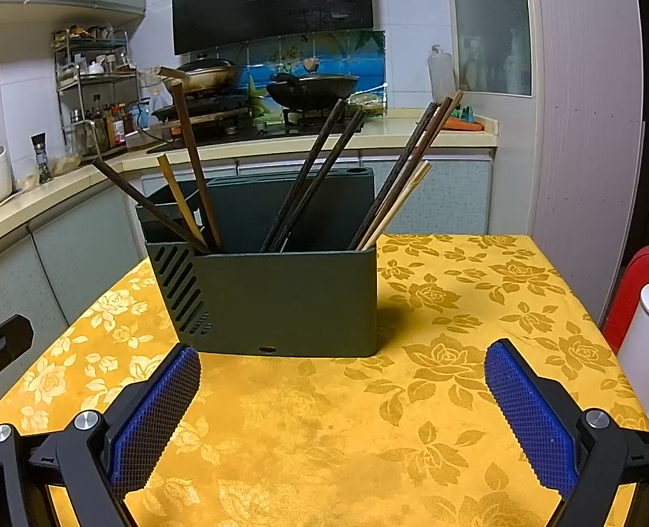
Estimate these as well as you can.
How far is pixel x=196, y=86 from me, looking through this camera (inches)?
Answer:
42.1 inches
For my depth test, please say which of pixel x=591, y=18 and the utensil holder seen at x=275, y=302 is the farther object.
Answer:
Pixel x=591, y=18
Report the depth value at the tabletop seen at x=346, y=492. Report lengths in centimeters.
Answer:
20.5 centimeters
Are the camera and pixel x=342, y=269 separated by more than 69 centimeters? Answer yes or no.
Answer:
No
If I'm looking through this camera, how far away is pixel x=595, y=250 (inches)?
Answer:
27.4 inches
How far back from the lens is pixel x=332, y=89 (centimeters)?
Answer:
104.7 centimeters
